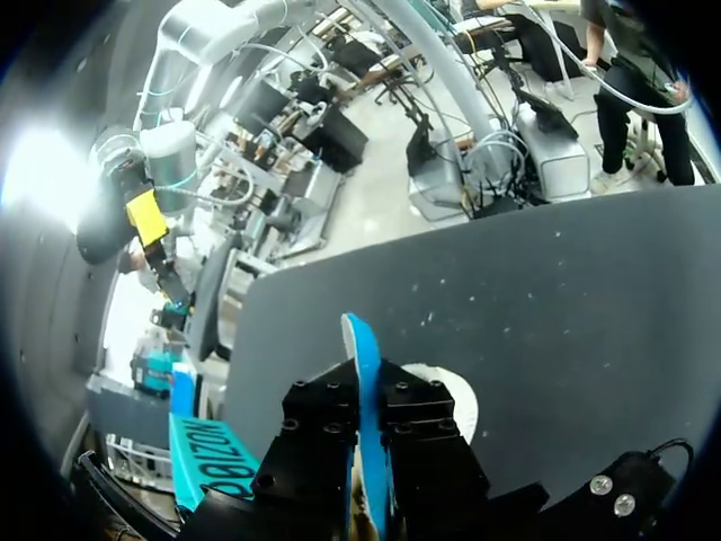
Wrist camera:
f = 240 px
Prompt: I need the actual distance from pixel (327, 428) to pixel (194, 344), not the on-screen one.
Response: 1360 millimetres

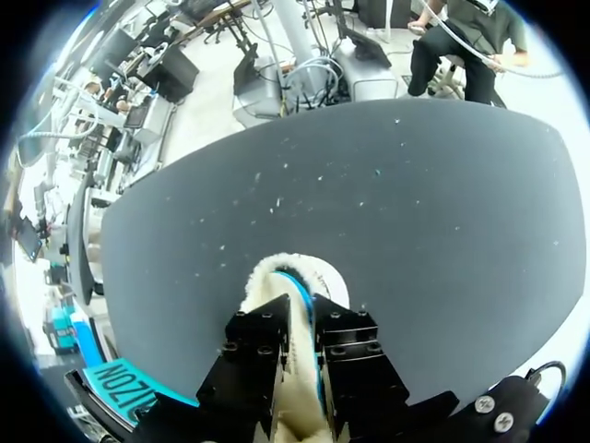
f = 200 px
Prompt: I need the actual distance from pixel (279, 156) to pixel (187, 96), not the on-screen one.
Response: 2013 millimetres

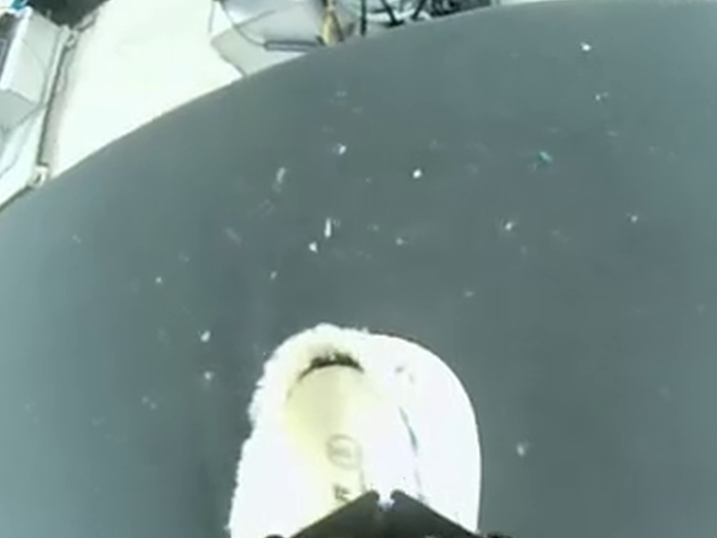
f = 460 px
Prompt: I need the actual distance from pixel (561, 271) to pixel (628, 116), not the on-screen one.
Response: 79 millimetres

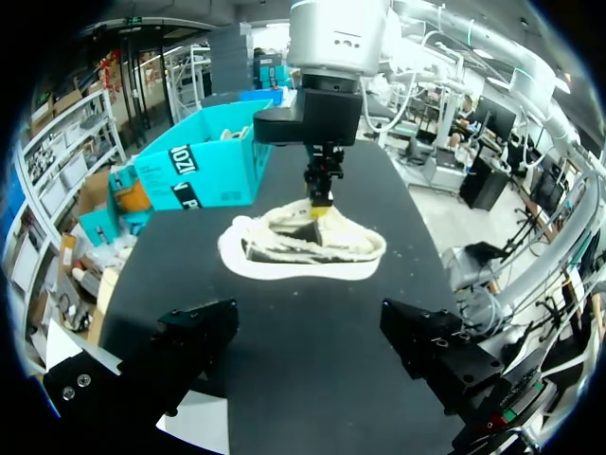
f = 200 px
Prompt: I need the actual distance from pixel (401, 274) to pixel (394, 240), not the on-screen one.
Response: 78 millimetres

